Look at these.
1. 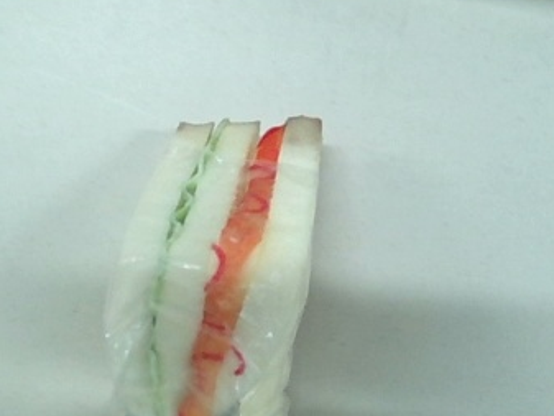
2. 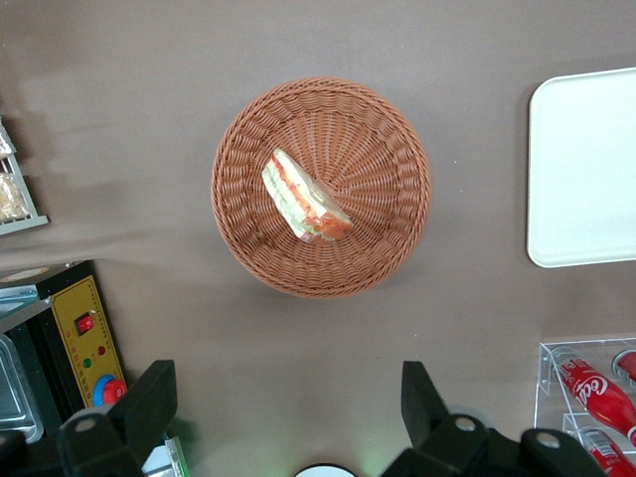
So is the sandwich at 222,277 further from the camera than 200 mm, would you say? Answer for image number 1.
no
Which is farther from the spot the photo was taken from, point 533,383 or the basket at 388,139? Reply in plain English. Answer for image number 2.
Point 533,383 sits farther back.
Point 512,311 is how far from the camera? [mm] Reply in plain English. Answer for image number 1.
I'd say 238 mm.
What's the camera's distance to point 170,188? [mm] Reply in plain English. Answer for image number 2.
Roughly 578 mm from the viewpoint.
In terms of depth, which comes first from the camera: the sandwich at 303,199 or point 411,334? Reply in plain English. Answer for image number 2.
Closer: the sandwich at 303,199
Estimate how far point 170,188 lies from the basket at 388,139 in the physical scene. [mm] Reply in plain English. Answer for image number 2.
~327 mm
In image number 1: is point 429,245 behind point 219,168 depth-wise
yes
